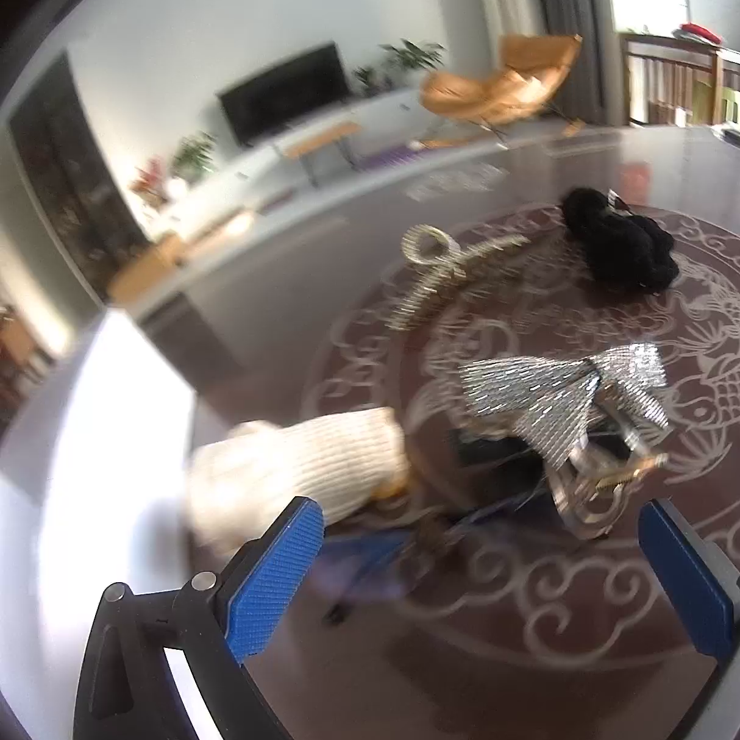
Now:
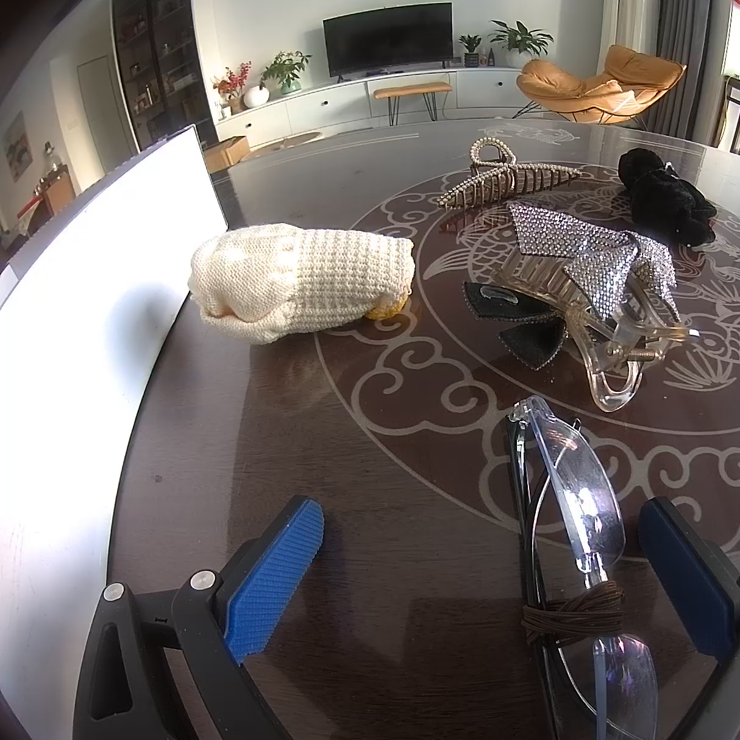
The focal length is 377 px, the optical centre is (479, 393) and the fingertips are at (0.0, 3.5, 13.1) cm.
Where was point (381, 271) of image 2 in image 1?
[367, 460]
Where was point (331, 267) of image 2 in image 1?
[317, 475]
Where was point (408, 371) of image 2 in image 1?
[431, 549]
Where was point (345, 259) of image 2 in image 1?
[328, 462]
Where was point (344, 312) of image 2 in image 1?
[346, 506]
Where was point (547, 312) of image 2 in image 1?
[527, 447]
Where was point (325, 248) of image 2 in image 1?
[307, 456]
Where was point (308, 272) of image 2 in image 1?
[298, 487]
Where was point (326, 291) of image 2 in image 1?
[322, 496]
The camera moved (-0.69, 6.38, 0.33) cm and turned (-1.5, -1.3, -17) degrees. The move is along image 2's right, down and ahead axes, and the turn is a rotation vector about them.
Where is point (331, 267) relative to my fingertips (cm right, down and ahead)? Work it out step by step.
Match in image 1: (317, 475)
Lens distortion: too large to triangulate
Estimated depth ≈ 14.6 cm
Right of the camera ≈ -6.3 cm
Down from the camera ≈ -5.4 cm
From the fingertips = (right, down, depth) - fingertips = (-6.3, -5.4, 14.6) - (0.0, 3.5, 13.1) = (-6.3, -8.9, 1.5) cm
Would the fingertips close on that exact spot? no
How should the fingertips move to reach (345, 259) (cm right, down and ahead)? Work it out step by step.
Match in image 1: (328, 462)
Lens distortion: too large to triangulate
Estimated depth ≈ 14.8 cm
Right of the camera ≈ -5.8 cm
Down from the camera ≈ -5.8 cm
From the fingertips = (right, down, depth) - fingertips = (-5.8, -5.8, 14.8) - (0.0, 3.5, 13.1) = (-5.8, -9.3, 1.7) cm
Would the fingertips close on that exact spot? no
